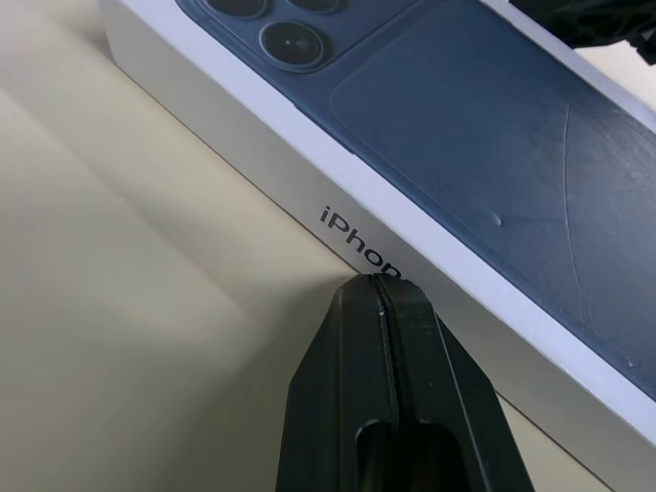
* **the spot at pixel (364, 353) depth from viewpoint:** 65 millimeters
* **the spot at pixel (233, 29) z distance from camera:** 101 millimeters
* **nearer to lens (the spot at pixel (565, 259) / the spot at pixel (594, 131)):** The spot at pixel (565, 259)
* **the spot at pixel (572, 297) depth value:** 88 millimeters
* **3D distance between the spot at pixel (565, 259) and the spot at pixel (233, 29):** 92 millimeters
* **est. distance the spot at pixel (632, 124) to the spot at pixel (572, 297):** 60 millimeters
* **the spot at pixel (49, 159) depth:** 101 millimeters
